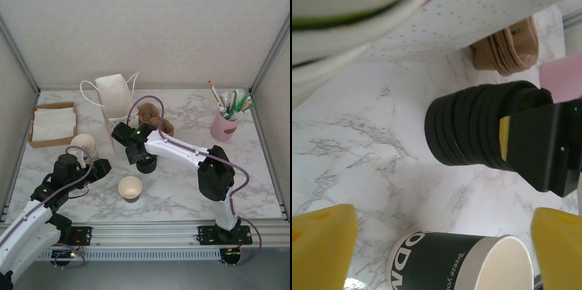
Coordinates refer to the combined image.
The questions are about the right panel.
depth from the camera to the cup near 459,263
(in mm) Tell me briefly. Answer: The cup near 459,263 is at a depth of 164 millimeters.
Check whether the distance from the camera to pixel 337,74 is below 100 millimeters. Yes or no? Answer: No.
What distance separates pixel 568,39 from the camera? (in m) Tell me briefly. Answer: Pixel 568,39 is at a depth of 0.786 meters.
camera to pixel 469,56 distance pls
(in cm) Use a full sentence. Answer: From where the picture was taken, pixel 469,56 is about 35.4 centimeters away.
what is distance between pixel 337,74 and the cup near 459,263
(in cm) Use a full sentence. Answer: The distance separating pixel 337,74 and the cup near 459,263 is roughly 18.2 centimeters.
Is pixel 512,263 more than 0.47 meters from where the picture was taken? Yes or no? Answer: No.
